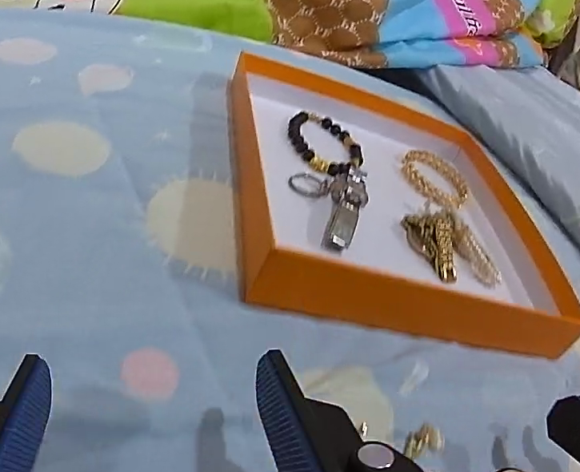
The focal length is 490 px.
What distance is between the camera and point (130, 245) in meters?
0.192

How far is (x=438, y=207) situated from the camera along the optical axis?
333mm

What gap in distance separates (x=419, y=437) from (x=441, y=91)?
0.440 meters

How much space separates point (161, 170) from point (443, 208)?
0.656 feet

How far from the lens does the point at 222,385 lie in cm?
16.3

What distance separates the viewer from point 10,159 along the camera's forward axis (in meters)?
0.198

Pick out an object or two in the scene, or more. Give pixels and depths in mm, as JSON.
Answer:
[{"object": "orange tray", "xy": [406, 308], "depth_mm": 206}]

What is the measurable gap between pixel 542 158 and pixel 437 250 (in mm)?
261

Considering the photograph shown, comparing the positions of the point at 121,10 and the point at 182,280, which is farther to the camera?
the point at 121,10

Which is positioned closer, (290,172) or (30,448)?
(30,448)

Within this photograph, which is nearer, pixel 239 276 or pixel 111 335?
pixel 111 335

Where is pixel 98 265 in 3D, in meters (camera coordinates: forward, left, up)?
(0.177, 0.072, -0.011)

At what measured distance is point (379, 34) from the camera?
1.635 feet

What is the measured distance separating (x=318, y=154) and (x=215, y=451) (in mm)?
212

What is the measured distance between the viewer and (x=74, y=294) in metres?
0.162

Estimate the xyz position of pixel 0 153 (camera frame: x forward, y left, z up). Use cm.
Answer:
(19.8, 13.2, 3.9)

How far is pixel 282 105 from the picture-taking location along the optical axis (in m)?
0.350

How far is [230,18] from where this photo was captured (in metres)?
0.413
